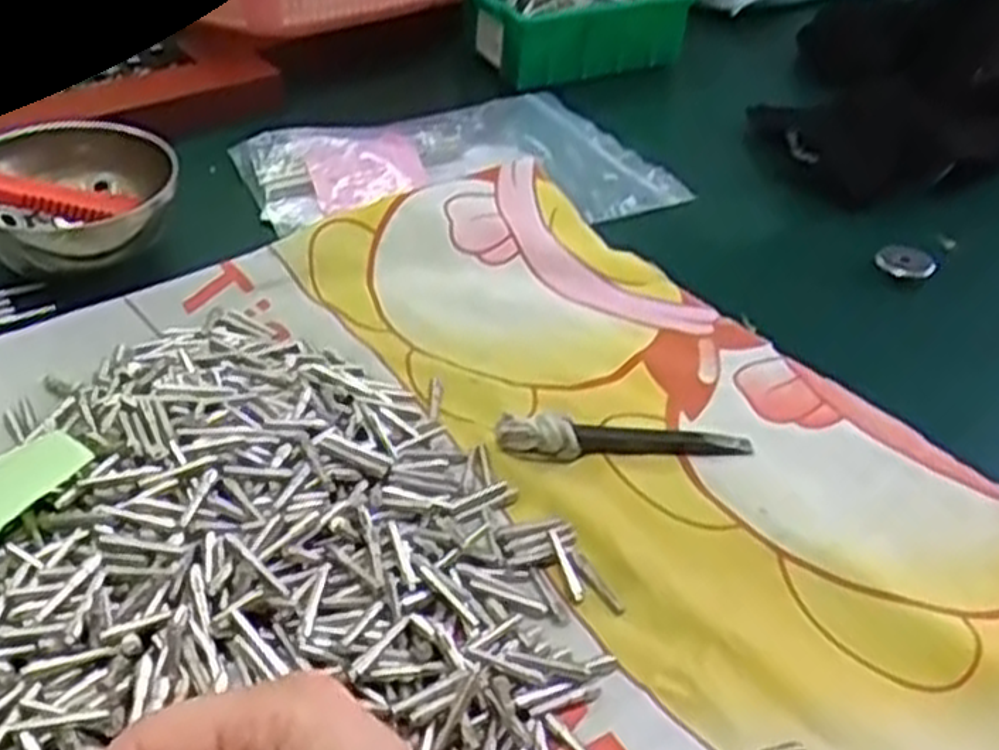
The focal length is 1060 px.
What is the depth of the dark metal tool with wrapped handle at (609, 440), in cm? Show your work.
Endpoints: (496, 424), (750, 455)
Real size ≈ 10.8 cm
Size in pixels = sqrt((750 - 496)^2 + (455 - 424)^2) = 256 px
Depth = focal length * real size / size in pixels = 1060 * 10.8 / 256 = 44.7 cm
